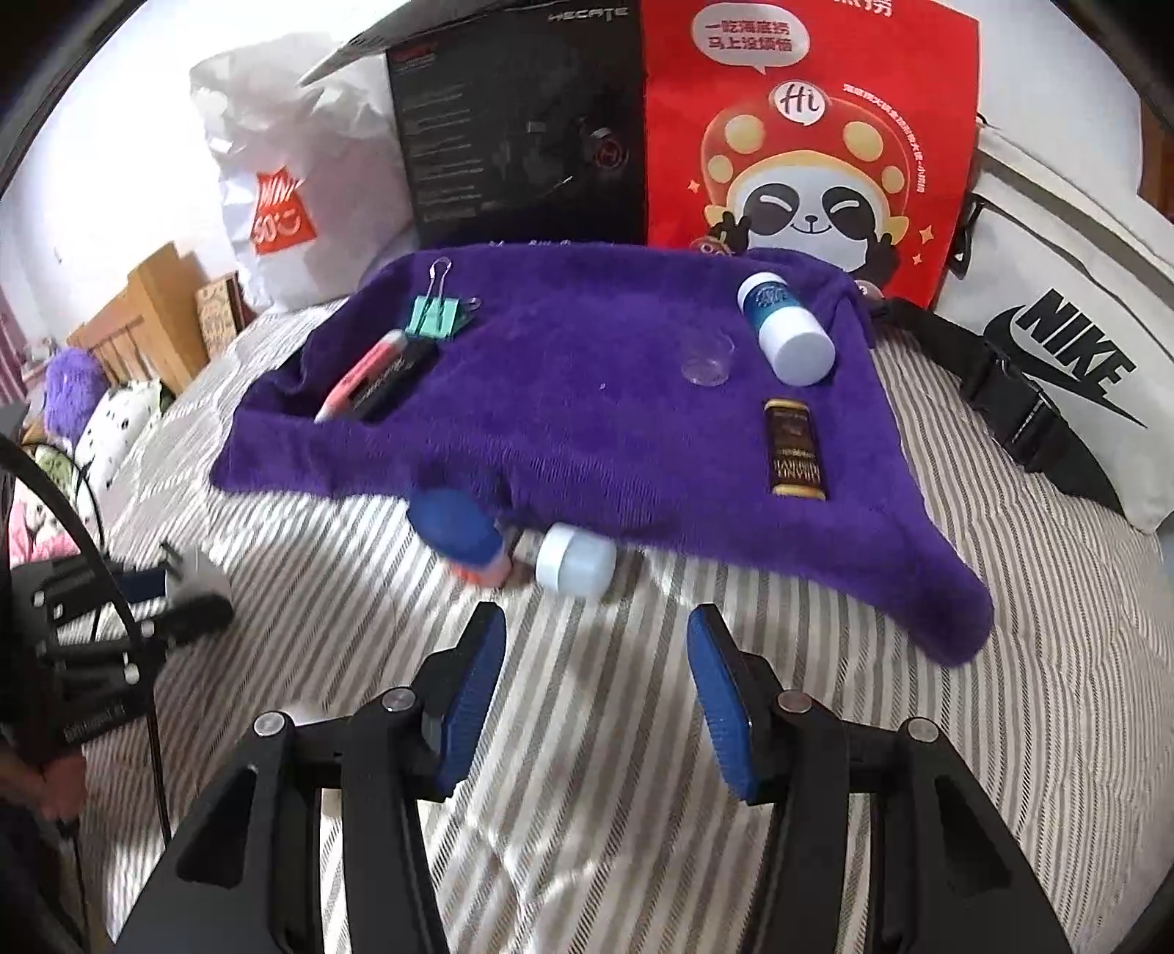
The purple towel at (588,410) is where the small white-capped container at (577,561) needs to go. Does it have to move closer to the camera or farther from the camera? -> Farther.
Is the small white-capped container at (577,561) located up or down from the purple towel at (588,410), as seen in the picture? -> Down.
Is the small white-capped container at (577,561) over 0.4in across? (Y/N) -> Y.
